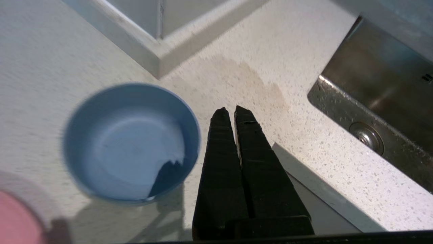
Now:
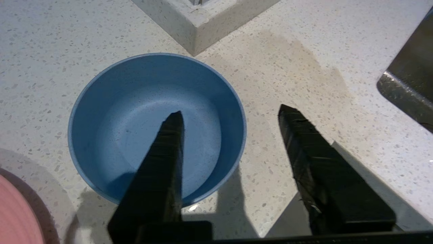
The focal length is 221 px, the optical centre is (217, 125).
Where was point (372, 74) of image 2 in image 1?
[303, 87]
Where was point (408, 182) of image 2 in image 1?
[329, 169]
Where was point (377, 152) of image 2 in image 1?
[307, 148]
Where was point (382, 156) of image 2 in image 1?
[312, 152]
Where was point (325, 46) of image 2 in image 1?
[267, 66]
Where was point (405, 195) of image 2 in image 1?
[328, 179]
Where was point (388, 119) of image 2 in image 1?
[315, 122]
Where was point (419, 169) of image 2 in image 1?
[338, 159]
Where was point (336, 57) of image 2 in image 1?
[276, 75]
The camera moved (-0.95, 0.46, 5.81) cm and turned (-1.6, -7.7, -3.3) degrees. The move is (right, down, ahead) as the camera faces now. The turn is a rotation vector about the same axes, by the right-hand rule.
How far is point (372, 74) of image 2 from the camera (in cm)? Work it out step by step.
Match in image 1: (303, 87)
Lens distortion: small
Corrected for the turn = (303, 87) rotated by (1.6, 7.7, 3.3) degrees = (342, 84)
Shift in x = 342 - 372 = -30 px
Pixels from centre = 342 - 217 = 125 px
Depth = (focal length * move right - pixels from centre * move ahead) / shift = (221 * (-0.95) - 125 * 5.81) / (-30) = (-209.95 - 726.25) / (-30) = -936.2 / (-30) = 31.2 cm
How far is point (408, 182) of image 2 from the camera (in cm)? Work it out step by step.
Match in image 1: (329, 169)
Lens distortion: small
Corrected for the turn = (329, 169) rotated by (1.6, 7.7, 3.3) degrees = (366, 174)
Shift in x = 366 - 408 = -42 px
Pixels from centre = 366 - 217 = 149 px
Depth = (focal length * move right - pixels from centre * move ahead) / shift = (221 * (-0.95) - 149 * 5.81) / (-42) = (-209.95 - 865.69) / (-42) = -1075.64 / (-42) = 25.6 cm
